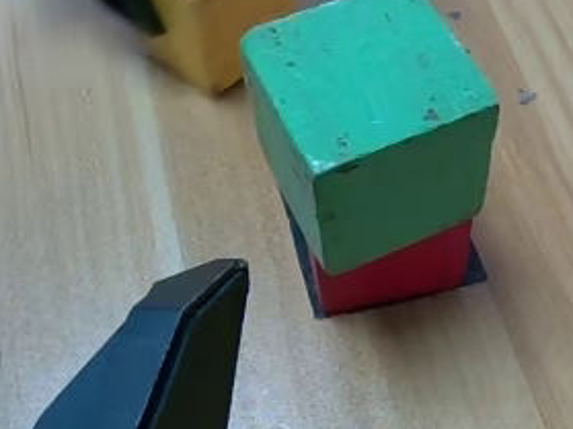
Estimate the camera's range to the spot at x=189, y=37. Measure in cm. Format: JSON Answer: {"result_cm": 24.7}
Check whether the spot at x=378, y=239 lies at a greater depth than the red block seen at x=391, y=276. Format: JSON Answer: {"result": false}
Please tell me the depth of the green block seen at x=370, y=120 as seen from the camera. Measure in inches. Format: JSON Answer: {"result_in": 6.1}
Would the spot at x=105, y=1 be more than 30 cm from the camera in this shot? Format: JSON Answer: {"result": false}
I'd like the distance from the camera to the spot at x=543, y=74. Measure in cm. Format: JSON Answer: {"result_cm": 25.9}
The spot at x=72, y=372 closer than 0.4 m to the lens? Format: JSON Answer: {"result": true}
